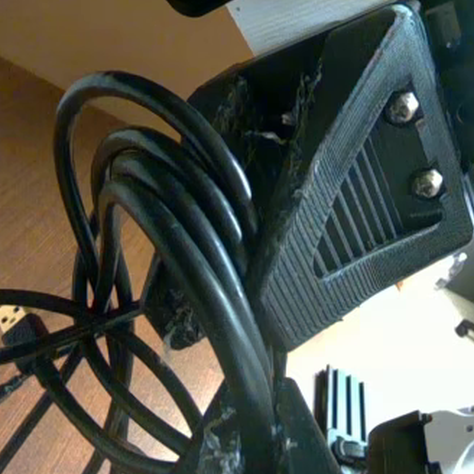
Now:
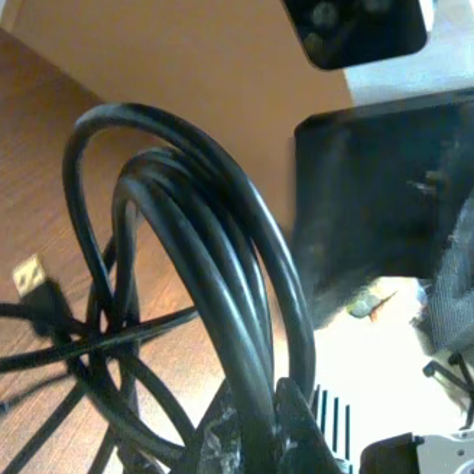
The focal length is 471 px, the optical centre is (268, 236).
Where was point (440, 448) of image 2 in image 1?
[448, 425]
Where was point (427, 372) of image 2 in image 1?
[459, 331]
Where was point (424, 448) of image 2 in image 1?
[431, 427]
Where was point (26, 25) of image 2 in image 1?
out of view
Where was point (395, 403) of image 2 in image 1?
[429, 367]
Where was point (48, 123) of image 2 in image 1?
[20, 130]
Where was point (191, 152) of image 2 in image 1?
moved
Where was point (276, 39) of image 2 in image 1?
hidden
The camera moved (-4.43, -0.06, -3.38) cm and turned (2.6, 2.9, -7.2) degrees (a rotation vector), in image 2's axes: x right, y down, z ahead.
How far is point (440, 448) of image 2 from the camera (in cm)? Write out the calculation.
In image 1: (448, 425)
Lens distortion: small
Corrected for the turn = (448, 425) rotated by (-2.6, -2.9, 7.2) degrees = (398, 467)
Disparity in x = 398 - 440 = -42 px
Pixels from centre = 398 - 268 = 130 px
Depth = (focal length * move right - pixels from centre * move ahead) / disparity = (471 * (-4.43) - 130 * (-3.38)) / (-42) = (-2086.53 - (-439.4)) / (-42) = -1647.13 / (-42) = 39.2 cm
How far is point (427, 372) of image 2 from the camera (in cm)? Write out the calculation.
In image 1: (459, 331)
Lens distortion: small
Corrected for the turn = (459, 331) rotated by (-2.6, -2.9, 7.2) degrees = (419, 373)
Disparity in x = 419 - 427 = -8 px, too small to triangulate
Depth: about 247.6 cm
